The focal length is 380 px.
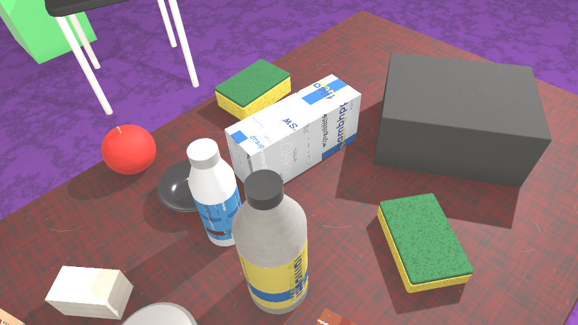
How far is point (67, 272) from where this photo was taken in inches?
15.73

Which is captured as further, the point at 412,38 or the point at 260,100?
the point at 412,38

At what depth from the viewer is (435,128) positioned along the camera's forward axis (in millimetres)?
459

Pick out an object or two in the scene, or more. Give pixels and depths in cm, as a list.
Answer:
- sponge (253, 89): 59.9 cm
- box (296, 130): 46.3 cm
- bottle (271, 244): 30.4 cm

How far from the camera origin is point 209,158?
1.177 ft

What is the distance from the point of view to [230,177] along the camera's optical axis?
0.392 m

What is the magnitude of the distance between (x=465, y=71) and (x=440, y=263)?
10.78 inches

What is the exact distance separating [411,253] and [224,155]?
0.291 metres

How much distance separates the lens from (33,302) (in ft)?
1.384

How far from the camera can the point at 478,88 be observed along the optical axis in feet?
1.625

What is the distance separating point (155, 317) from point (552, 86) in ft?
2.243

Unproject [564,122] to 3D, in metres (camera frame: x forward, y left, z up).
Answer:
(0.572, -0.416, 0.060)

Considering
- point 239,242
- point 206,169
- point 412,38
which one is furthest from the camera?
point 412,38

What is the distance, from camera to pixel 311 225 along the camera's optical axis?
47.2cm

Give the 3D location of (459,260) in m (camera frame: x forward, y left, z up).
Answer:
(0.403, -0.181, -0.104)

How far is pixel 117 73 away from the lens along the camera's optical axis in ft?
5.881

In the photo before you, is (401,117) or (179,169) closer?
(401,117)

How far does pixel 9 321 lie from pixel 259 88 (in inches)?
16.73
